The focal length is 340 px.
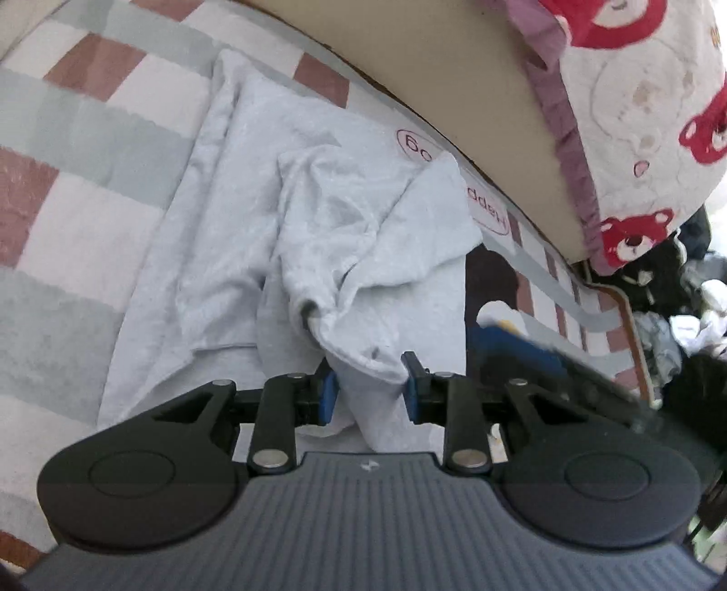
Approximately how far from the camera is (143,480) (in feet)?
0.150

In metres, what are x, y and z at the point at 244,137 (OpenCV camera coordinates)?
(-0.088, -0.108, 0.211)

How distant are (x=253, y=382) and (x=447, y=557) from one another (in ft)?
0.490

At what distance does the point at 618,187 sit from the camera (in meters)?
0.530

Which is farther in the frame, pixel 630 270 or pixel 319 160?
pixel 630 270

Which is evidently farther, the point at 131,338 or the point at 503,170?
the point at 503,170

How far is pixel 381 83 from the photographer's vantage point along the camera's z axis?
41.3 cm

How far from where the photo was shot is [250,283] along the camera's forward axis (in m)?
0.179

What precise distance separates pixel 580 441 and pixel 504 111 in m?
0.520

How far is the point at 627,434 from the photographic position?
55mm

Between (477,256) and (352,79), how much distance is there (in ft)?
0.853

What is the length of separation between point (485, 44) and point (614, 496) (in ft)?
1.593

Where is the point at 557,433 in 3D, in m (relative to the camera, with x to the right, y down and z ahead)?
(0.043, 0.032, 0.062)

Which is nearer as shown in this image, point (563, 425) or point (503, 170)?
point (563, 425)

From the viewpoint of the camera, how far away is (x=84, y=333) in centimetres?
11.5

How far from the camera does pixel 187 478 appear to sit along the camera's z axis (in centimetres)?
4.9

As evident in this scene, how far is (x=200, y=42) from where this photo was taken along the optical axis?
205mm

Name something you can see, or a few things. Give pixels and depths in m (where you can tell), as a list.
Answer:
- light grey sweatshirt (364, 227): 0.206 m
- checked mat (91, 150)
